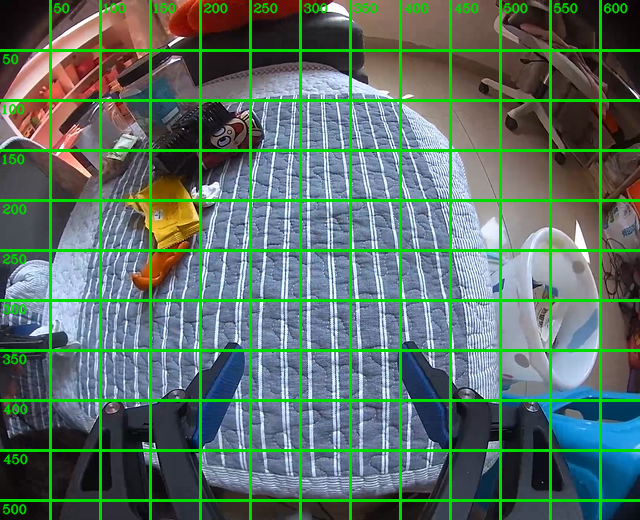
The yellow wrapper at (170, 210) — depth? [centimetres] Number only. 24.6
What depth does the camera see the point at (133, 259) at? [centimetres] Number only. 24.2
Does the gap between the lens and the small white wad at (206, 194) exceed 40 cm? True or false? false
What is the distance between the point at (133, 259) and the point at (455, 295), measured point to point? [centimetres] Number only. 36.9
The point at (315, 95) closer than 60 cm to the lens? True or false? true
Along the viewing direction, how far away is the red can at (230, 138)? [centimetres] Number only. 24.5
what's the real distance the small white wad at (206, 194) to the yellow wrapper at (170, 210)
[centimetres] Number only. 5.0
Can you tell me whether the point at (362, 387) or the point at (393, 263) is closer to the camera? point at (362, 387)
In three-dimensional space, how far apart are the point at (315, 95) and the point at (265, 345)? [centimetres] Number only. 35.9
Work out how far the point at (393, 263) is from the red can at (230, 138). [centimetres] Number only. 23.6
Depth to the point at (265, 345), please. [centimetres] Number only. 20.7
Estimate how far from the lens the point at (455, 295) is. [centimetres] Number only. 21.2
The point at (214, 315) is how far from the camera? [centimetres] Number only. 21.7
